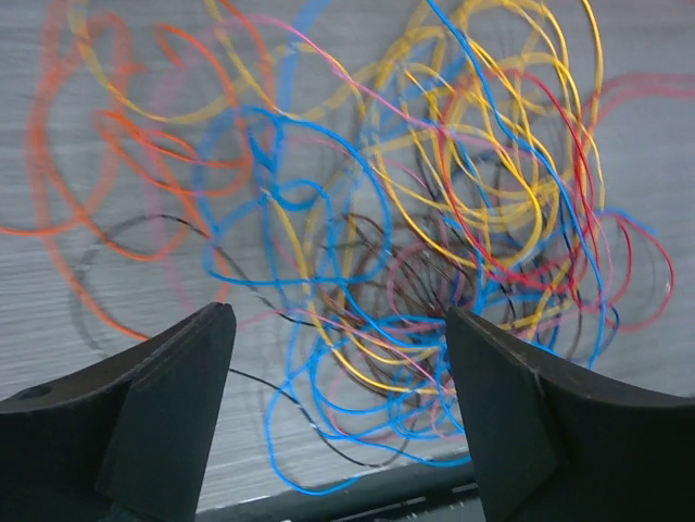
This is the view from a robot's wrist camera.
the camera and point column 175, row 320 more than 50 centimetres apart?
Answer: Nope.
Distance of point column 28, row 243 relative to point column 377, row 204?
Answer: Somewhere around 18.6 centimetres.
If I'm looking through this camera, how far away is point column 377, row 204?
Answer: Estimated at 25.6 centimetres.
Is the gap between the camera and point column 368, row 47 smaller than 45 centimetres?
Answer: Yep.
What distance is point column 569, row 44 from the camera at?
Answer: The depth is 27.1 centimetres.
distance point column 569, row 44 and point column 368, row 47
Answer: Just about 13.6 centimetres.
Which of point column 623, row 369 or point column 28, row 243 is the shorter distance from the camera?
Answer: Point column 28, row 243 is nearer.
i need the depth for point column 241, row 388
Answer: I'd estimate 25.6 centimetres.
